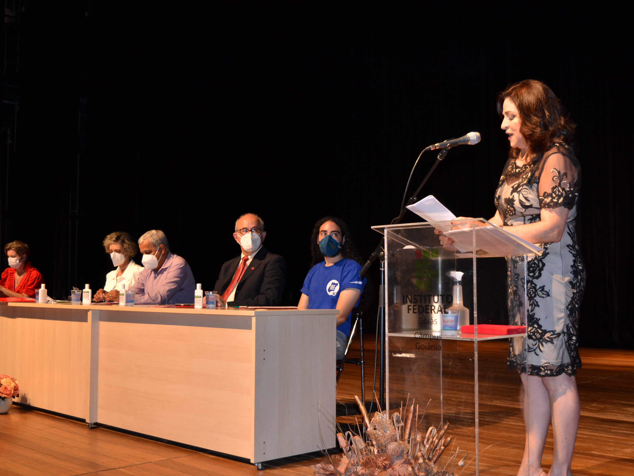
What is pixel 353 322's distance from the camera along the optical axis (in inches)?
264

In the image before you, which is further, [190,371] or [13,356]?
[13,356]

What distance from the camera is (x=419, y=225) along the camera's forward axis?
1.84m

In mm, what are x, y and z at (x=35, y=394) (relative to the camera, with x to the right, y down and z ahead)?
(-1809, 1007, 4002)

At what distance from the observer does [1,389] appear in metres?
3.86

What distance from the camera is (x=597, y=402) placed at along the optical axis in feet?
14.1

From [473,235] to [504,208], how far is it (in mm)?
380

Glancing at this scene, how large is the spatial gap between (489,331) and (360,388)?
3.32m

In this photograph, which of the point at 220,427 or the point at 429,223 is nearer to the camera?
the point at 429,223

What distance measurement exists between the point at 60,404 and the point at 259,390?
1.76 meters

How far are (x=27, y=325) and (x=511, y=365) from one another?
3.36m

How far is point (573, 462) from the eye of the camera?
107 inches

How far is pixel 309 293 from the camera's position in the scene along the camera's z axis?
3.77 meters

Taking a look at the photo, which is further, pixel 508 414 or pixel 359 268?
pixel 359 268

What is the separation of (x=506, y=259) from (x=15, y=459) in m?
2.35

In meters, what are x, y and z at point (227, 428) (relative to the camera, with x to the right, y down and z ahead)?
(-0.40, 0.85, 2.76)

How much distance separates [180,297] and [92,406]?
1.05 metres

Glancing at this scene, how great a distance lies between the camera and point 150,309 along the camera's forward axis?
3178 millimetres

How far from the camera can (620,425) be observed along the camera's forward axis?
3.53m

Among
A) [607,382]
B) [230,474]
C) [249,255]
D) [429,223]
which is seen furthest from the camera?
[607,382]

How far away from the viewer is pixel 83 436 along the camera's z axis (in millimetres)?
3311

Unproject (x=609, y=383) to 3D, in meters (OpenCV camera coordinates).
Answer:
(2.44, 1.21, 5.15)

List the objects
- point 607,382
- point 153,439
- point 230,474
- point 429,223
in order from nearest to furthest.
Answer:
point 429,223 < point 230,474 < point 153,439 < point 607,382
